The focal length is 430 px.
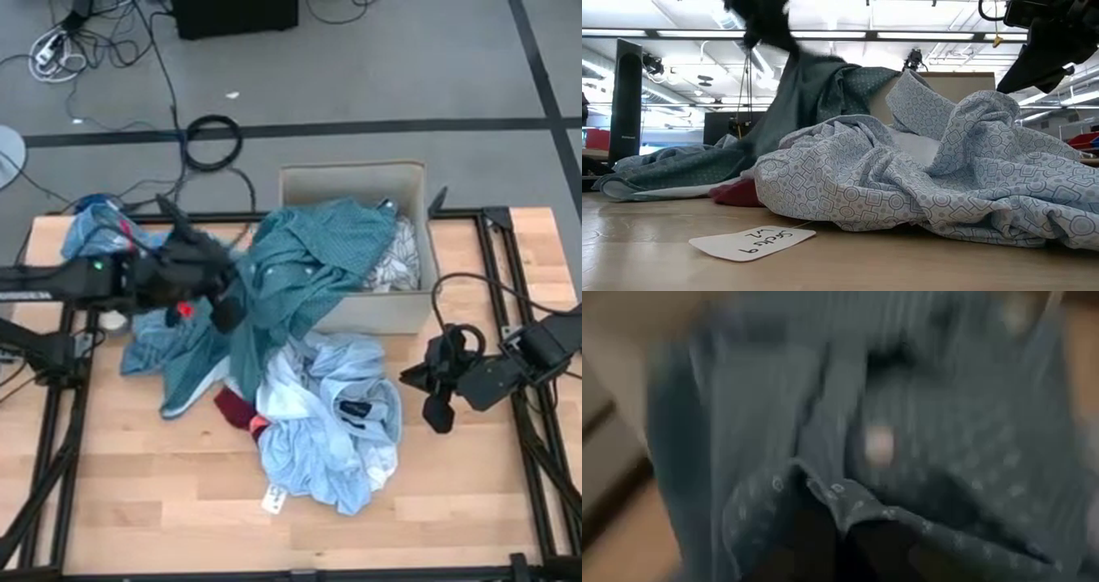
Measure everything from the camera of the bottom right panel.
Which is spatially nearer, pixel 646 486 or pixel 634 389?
pixel 634 389

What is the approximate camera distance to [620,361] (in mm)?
256

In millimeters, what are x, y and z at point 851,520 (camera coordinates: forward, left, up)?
(87, -2, -17)

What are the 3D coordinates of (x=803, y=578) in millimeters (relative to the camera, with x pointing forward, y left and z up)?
(62, 6, -21)

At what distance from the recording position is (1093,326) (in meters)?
0.529

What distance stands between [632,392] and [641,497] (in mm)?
162

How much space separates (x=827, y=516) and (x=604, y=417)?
1.738m

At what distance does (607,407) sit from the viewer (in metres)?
1.594

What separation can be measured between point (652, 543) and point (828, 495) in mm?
339

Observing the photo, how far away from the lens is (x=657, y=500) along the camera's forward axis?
406 mm

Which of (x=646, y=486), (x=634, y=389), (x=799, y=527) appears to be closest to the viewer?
(x=799, y=527)

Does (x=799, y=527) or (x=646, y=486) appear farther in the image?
(x=646, y=486)

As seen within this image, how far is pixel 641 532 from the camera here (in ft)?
1.262

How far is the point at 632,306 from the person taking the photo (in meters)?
0.300

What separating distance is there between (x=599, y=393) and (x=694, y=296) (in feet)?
5.074

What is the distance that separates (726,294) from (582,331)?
160 mm

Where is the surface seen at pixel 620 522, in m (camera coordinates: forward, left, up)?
(0.392, 0.214, -0.084)

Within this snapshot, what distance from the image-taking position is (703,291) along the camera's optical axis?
0.362m

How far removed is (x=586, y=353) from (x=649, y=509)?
17.8cm

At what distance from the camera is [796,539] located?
0.076m

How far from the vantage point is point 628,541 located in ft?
1.248

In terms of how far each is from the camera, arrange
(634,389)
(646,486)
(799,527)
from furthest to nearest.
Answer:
(646,486)
(634,389)
(799,527)
